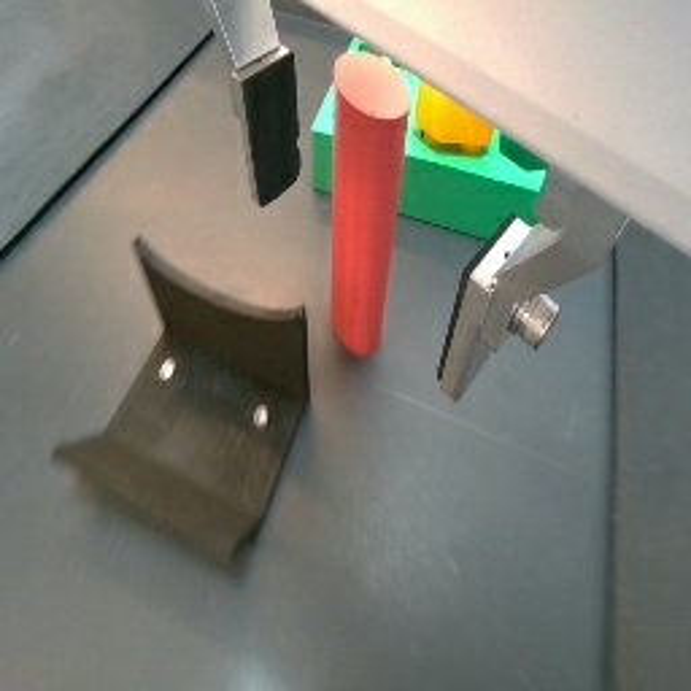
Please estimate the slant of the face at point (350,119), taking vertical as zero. 1 deg
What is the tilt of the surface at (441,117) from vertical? 8 deg
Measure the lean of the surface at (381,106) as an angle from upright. 89 deg
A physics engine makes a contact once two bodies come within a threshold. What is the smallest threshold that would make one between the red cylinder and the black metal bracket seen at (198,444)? 3.9cm
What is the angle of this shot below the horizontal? 54 deg
